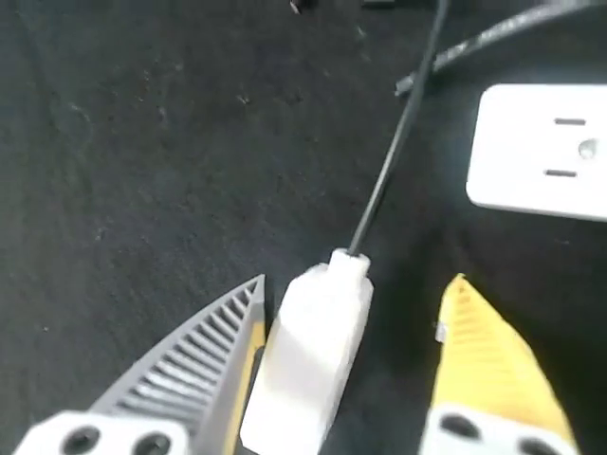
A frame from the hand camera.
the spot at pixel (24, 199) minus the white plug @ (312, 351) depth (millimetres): 73
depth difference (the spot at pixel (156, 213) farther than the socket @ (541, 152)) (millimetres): 56
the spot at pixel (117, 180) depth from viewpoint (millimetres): 165
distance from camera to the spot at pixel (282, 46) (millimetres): 147
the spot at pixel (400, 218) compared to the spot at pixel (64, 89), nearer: spot at pixel (400, 218)
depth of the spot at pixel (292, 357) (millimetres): 110
